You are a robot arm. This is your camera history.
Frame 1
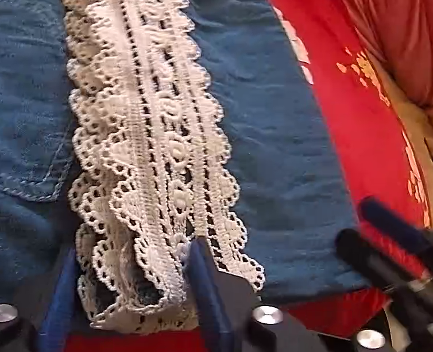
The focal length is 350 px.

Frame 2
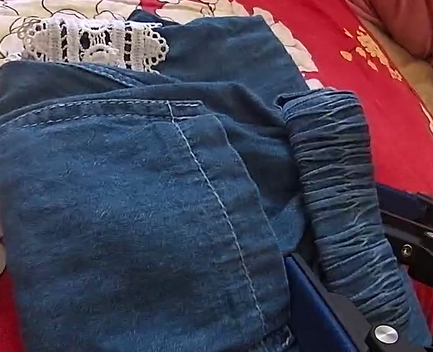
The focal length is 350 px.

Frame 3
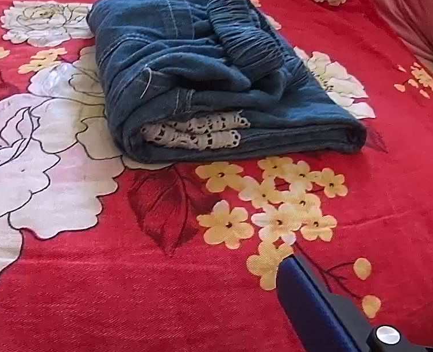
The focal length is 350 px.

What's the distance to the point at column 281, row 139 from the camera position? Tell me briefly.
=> 0.226 m or so.
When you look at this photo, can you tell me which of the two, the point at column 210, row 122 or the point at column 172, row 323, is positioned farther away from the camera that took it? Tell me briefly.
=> The point at column 210, row 122, I'd say.
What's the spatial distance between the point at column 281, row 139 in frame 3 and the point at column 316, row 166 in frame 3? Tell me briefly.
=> Somewhere around 0.031 m.
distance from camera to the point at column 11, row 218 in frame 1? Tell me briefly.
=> Looks like 0.088 m.
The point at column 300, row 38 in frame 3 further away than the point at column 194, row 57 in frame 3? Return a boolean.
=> true
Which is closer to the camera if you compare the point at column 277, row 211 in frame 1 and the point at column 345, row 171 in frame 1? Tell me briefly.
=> The point at column 277, row 211 in frame 1.
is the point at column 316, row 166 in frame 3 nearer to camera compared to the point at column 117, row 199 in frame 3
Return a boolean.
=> false
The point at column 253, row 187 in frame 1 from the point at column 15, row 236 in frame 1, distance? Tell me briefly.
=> The distance is about 0.111 m.
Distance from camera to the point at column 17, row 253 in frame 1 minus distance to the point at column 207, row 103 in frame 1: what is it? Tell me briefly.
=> Around -0.077 m, I think.
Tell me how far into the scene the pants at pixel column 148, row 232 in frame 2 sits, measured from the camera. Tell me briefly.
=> 0.088 m from the camera.
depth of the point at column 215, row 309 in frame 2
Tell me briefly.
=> Around 0.087 m.
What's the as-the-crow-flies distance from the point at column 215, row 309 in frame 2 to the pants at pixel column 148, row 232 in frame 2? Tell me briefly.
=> I'd say 0.027 m.
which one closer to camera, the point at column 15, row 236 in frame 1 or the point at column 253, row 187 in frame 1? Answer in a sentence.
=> The closer one is the point at column 15, row 236 in frame 1.
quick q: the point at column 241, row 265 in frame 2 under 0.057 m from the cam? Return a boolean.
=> false
